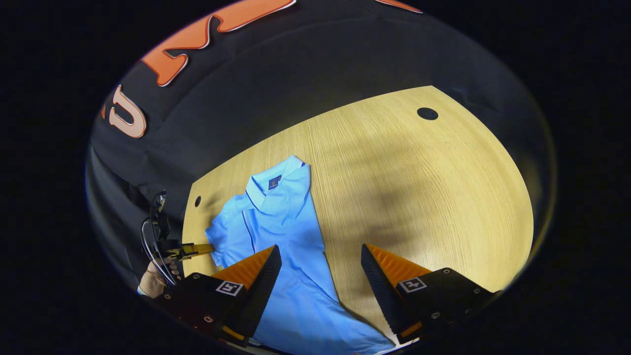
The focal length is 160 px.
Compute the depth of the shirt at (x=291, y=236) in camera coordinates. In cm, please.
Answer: It's about 27.5 cm away.
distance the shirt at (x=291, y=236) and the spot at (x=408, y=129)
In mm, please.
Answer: The distance is about 348 mm.
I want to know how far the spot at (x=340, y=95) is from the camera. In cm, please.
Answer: I'd estimate 37.8 cm.
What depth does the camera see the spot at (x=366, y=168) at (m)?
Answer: Estimated at 0.287 m.
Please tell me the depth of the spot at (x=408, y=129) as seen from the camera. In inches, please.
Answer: Estimated at 11.3 in.
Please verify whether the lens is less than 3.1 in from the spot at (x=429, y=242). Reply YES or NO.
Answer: NO
